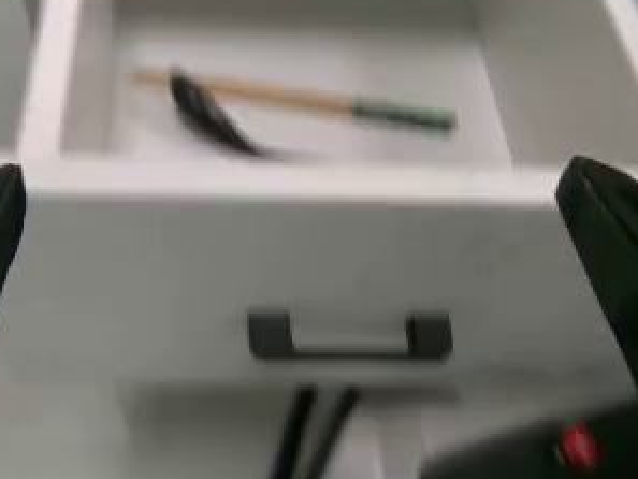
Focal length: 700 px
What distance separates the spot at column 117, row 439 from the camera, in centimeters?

Approx. 67.9 centimeters

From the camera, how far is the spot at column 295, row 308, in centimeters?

Approx. 34.8 centimeters

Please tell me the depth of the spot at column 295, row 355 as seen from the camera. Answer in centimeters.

Approx. 36.2 centimeters

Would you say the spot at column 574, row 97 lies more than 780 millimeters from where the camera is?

No

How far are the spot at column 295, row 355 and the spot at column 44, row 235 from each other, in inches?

Approx. 5.7 inches

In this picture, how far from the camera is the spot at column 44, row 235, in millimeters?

Approx. 274 millimeters

